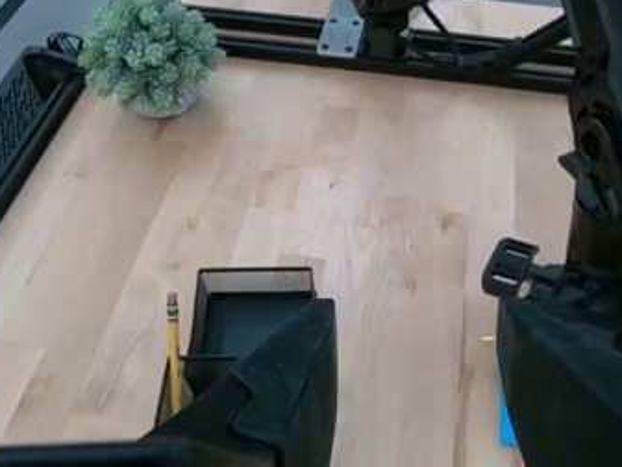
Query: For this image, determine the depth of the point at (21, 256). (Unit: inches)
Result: 24.9
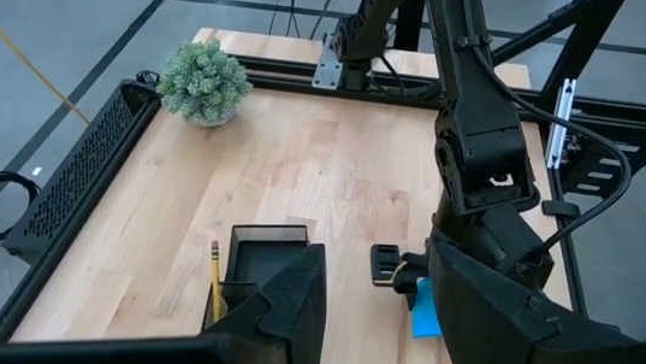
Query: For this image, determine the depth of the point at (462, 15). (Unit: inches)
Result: 13.7
